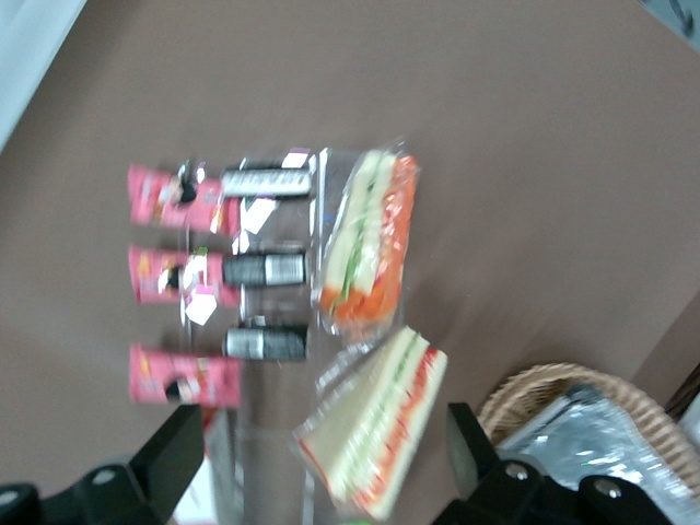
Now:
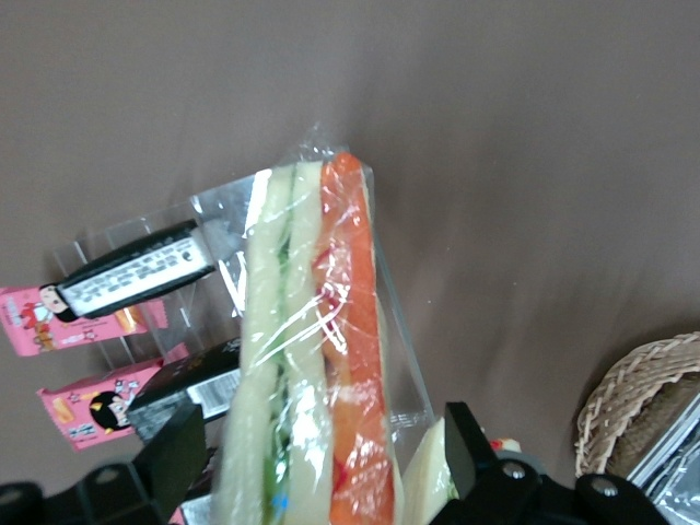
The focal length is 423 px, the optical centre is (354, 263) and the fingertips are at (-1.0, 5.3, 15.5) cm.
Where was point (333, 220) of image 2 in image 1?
[398, 181]
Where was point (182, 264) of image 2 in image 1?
[295, 185]
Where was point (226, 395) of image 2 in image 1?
[288, 272]
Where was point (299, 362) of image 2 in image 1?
[369, 233]
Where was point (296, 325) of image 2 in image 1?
[372, 217]
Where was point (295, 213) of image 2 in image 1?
[379, 173]
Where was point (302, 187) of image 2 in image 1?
[384, 163]
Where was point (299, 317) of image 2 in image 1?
[374, 215]
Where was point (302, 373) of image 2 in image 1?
[370, 237]
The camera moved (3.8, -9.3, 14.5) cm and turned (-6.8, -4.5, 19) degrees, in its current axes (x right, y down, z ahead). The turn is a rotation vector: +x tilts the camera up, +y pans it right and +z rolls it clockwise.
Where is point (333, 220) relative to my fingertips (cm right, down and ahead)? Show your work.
In image 1: (398, 181)
Lens distortion: small
With the camera's turn undone = (398, 181) rotated by (6.8, 4.5, -19) degrees = (394, 111)
Parallax in y = 111 - 220 = -109 px
Pixels from centre = 111 - 263 = -152 px
Depth = (focal length * move down - pixels from centre * move ahead) / parallax = (423 * (-9.3) - (-152) * 14.5) / (-109) = (-3933.9 - (-2204)) / (-109) = -1729.9 / (-109) = 15.9 cm
Right of the camera = (x - centre x) * depth / focal length = (333 - 354) * 15.9 / 423 = -0.8 cm
Down from the camera = (y - centre y) * depth / focal length = (220 - 263) * 15.9 / 423 = -1.6 cm
From the fingertips = (right, down, depth) - fingertips = (-0.8, -1.6, 15.9) - (-1.0, 5.3, 15.5) = (0.2, -6.9, 0.4) cm
Between the fingers? no
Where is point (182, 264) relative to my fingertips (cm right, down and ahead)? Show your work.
In image 1: (295, 185)
Lens distortion: small
With the camera's turn undone = (295, 185) rotated by (6.8, 4.5, -19) degrees = (296, 152)
Parallax in x = 296 - 182 = 114 px
Pixels from centre = 296 - 354 = -58 px
Depth = (focal length * move right - pixels from centre * move ahead) / parallax = (423 * 3.8 - (-58) * 14.5) / 114 = (1607.4 - (-841)) / 114 = 2448.4 / 114 = 21.5 cm
Right of the camera = (x - centre x) * depth / focal length = (182 - 354) * 21.5 / 423 = -8.7 cm
Down from the camera = (y - centre y) * depth / focal length = (264 - 263) * 21.5 / 423 = 0.1 cm
From the fingertips = (right, down, depth) - fingertips = (-8.7, 0.1, 21.5) - (-1.0, 5.3, 15.5) = (-7.7, -5.2, 6.0) cm
Between the fingers? no
